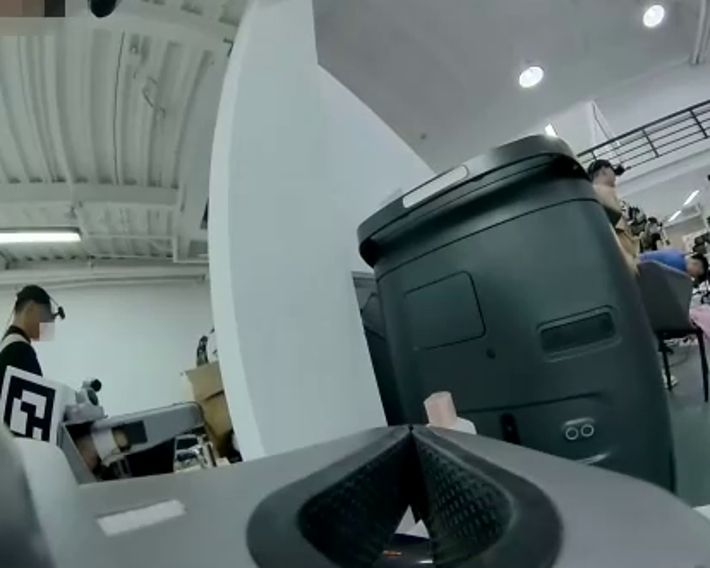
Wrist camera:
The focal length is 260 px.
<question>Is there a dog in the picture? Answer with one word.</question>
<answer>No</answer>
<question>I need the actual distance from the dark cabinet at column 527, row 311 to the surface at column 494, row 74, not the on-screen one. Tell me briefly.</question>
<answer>Looks like 5481 millimetres.</answer>
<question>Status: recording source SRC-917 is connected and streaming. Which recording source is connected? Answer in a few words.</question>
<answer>SRC-917</answer>
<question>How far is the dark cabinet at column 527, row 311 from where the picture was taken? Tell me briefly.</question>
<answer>351 millimetres.</answer>
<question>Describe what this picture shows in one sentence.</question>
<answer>A wide-angle view from a gripper shows a large dark, rounded cabinet-like unit beside a white pillar in a busy indoor workspace, with people wearing caps in the background.</answer>
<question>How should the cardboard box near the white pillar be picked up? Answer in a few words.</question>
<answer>Gently by its sides, without crushing it.</answer>
